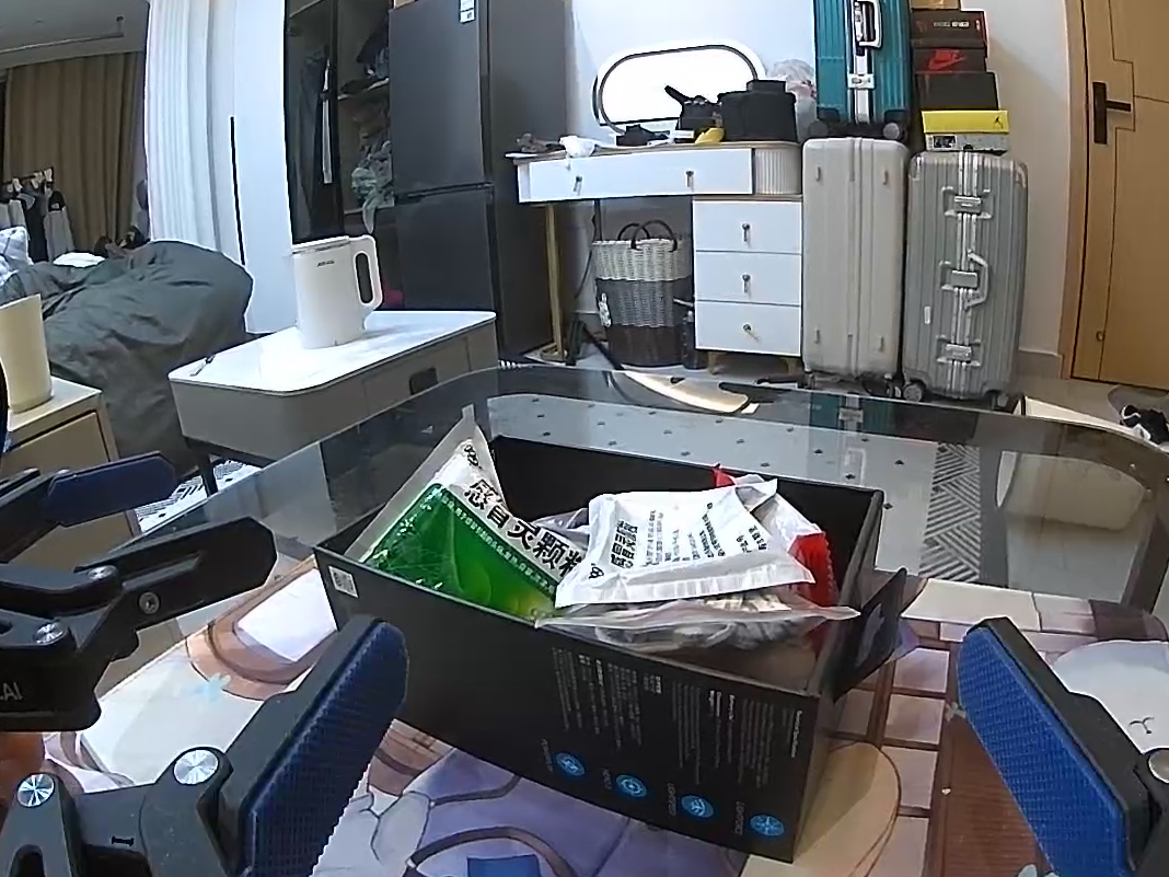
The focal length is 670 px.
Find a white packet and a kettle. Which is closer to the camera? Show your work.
White packet: at (770, 615), depth ≈ 16.8 cm
Kettle: at (325, 269), depth ≈ 121.0 cm
Depths: 16.8 < 121.0
Closer to the camera: white packet
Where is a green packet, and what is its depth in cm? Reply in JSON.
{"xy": [447, 531], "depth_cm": 21.4}
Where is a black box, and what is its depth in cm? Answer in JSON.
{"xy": [934, 91], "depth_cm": 167.1}
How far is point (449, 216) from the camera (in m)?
2.26
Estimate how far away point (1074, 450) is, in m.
0.49
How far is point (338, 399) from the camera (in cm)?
105.2
